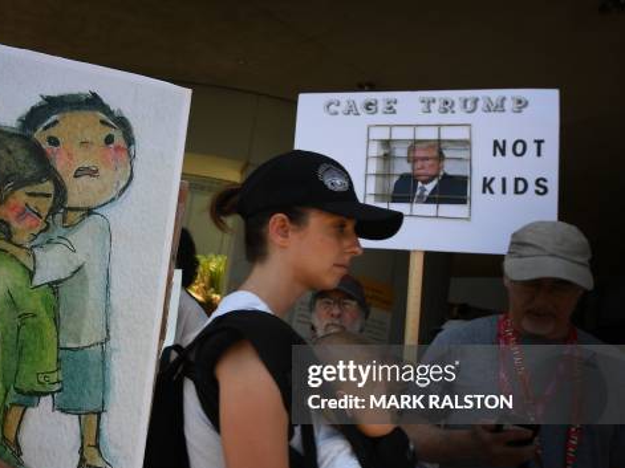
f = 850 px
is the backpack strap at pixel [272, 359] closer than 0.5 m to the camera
no
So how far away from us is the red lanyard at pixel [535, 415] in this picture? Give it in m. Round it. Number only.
1.8
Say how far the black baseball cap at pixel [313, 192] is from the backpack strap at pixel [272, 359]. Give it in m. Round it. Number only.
0.3
